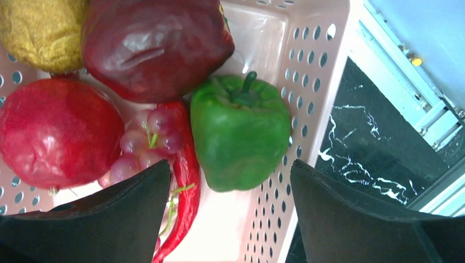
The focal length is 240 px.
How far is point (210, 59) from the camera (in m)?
0.139
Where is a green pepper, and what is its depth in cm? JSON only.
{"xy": [239, 112], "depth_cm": 15.1}
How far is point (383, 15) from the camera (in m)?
0.218
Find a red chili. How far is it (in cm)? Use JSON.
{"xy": [186, 167], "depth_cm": 19.2}
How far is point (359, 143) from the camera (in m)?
0.247
